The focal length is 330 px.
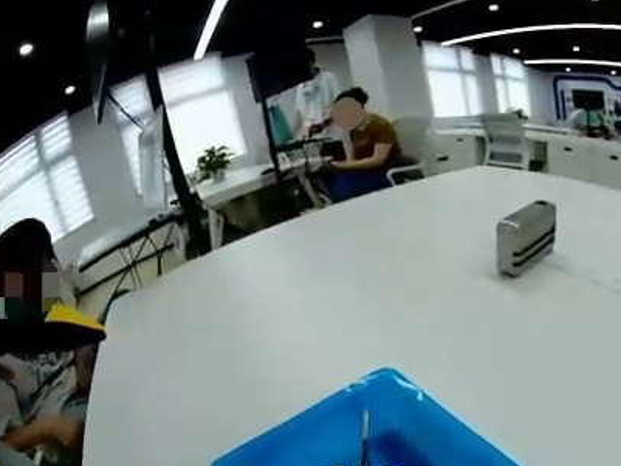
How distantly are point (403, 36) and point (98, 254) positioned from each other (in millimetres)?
3939

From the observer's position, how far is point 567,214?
1.552ft

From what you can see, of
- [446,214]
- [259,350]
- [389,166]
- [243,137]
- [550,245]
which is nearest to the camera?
[259,350]

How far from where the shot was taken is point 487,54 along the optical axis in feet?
16.347

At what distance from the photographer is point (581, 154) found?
174.0 cm

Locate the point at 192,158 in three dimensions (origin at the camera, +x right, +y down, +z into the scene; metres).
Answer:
(-1.530, -1.019, 4.019)

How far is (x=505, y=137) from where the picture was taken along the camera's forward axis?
233.5 cm

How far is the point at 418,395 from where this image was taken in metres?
0.145

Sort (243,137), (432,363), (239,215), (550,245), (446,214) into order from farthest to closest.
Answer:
1. (243,137)
2. (239,215)
3. (446,214)
4. (550,245)
5. (432,363)

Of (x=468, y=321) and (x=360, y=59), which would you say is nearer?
(x=468, y=321)

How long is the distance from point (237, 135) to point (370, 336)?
429.7 centimetres

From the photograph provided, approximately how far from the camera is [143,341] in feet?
1.302

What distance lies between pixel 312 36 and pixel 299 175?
10.582ft

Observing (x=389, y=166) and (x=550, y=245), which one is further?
(x=389, y=166)

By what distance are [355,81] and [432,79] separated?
1724mm

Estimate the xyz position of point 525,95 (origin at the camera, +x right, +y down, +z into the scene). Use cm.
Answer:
(430.6, -327.8, 548.0)

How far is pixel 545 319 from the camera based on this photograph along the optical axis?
241mm

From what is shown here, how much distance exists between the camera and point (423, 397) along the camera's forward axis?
5.64 inches

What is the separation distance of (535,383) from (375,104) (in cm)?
387.8

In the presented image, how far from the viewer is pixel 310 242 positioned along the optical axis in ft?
1.905

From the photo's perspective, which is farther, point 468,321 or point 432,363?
point 468,321

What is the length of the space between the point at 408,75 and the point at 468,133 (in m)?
1.249

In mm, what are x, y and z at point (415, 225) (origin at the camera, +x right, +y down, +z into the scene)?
(181, -17, 551)
